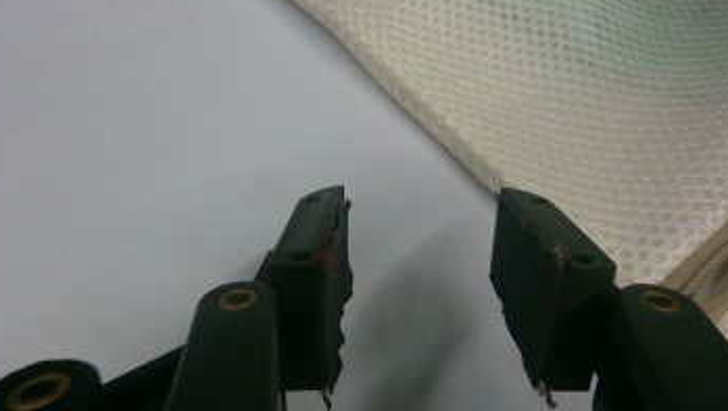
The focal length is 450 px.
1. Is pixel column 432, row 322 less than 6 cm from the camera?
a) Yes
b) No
b) No
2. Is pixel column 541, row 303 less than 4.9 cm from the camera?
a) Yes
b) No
b) No
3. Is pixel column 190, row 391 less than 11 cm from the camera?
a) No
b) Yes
b) Yes
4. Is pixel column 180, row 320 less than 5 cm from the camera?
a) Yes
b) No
b) No
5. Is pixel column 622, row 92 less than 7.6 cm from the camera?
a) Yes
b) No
b) No
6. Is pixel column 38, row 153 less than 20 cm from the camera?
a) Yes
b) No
a) Yes
